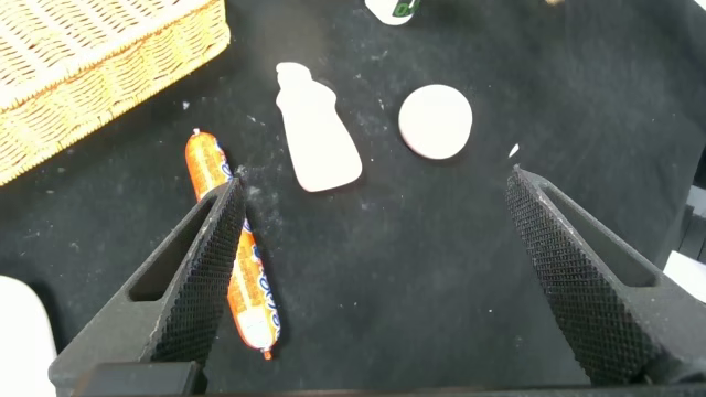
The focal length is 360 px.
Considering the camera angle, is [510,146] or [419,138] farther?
[510,146]

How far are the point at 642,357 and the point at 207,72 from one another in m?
0.337

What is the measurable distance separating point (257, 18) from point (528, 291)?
36.3 cm

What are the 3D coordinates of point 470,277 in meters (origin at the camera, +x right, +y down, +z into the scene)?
(0.108, 0.070, 0.309)

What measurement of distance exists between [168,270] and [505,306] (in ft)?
0.984

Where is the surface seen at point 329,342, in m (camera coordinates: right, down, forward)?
(-0.012, 0.108, 0.264)

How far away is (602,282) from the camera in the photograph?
77 millimetres

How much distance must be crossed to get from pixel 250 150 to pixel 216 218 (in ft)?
0.703

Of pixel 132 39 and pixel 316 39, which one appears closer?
pixel 132 39

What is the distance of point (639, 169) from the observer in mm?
405

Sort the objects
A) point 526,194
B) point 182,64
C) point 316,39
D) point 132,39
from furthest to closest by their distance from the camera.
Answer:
point 316,39
point 182,64
point 132,39
point 526,194

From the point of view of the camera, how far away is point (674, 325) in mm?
66

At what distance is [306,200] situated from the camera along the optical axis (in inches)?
11.71

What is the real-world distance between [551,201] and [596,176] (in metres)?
0.359

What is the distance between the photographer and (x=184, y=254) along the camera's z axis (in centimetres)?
8.7

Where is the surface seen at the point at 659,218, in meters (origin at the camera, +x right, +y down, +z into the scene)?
(0.345, 0.024, 0.389)

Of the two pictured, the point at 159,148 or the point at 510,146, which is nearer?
the point at 159,148

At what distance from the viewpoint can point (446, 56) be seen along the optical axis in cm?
39.1

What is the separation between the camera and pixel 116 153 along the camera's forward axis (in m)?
0.273

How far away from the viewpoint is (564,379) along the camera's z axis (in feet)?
0.982

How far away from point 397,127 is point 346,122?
5.0 centimetres

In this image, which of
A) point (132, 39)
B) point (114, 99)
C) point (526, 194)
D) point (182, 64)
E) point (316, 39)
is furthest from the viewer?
point (316, 39)

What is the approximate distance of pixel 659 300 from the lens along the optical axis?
0.071 m
